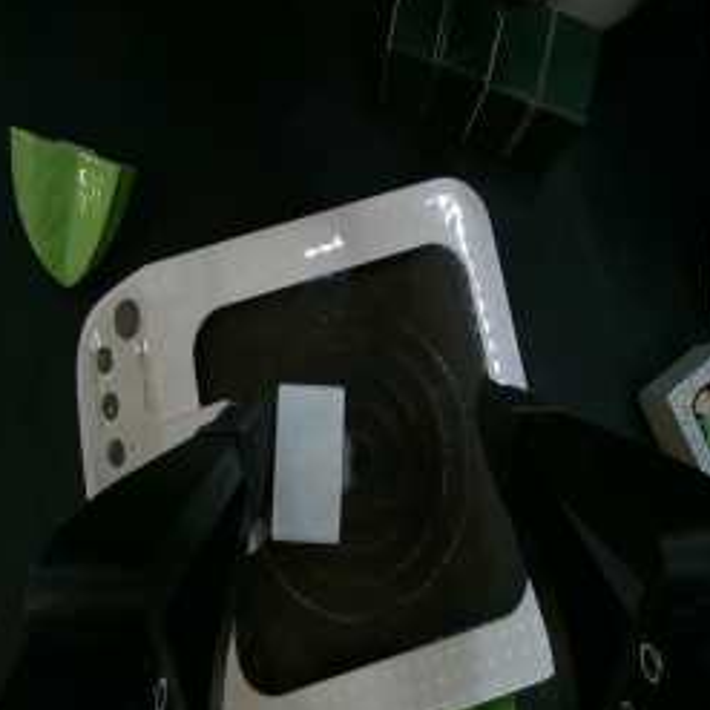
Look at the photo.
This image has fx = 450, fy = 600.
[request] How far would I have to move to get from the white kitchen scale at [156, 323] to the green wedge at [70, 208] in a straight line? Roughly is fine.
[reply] 48mm.
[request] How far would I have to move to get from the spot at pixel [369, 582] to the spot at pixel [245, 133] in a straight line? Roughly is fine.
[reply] 153mm.
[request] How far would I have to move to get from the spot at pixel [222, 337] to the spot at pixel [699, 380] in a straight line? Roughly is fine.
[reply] 192mm.
